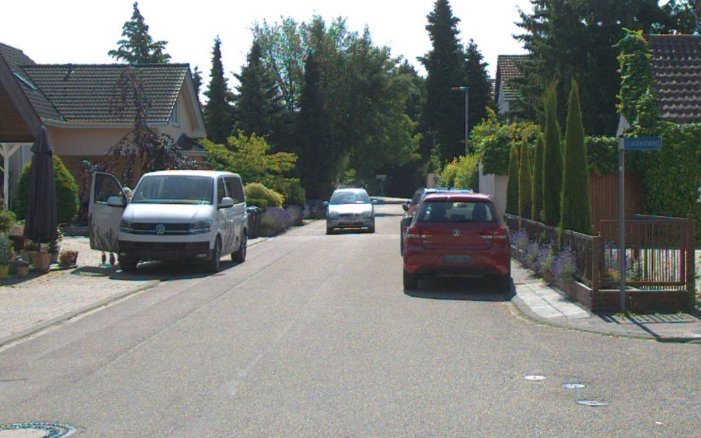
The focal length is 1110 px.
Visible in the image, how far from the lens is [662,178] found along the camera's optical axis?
28029 mm

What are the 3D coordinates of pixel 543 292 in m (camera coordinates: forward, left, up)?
(16.70, -2.92, -1.06)

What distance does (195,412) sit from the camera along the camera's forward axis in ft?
26.4

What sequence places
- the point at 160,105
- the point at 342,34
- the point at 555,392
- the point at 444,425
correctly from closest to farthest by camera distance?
the point at 444,425, the point at 555,392, the point at 160,105, the point at 342,34

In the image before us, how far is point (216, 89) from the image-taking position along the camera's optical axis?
60.8 m

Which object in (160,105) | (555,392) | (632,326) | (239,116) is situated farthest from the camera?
(239,116)

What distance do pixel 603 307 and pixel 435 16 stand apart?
185 ft

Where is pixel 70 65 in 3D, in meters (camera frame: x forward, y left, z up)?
(48.18, 11.92, 6.25)

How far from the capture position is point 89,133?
1763 inches

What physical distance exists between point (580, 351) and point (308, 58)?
53845 millimetres

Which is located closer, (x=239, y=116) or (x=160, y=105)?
(x=160, y=105)

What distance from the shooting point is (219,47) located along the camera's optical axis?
6086cm

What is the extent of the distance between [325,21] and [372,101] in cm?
591

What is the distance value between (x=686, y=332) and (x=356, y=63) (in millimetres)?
56855

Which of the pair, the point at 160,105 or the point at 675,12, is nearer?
the point at 160,105

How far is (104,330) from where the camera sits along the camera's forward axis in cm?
1339

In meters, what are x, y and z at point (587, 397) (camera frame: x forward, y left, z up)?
(8.57, -1.84, -1.33)

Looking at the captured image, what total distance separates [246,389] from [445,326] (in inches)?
177

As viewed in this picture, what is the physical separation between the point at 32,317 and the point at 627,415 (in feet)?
31.4

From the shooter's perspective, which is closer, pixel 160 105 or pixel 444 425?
pixel 444 425

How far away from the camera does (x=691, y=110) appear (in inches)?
1128

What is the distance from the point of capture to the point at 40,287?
19.3m

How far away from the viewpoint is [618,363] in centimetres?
1000
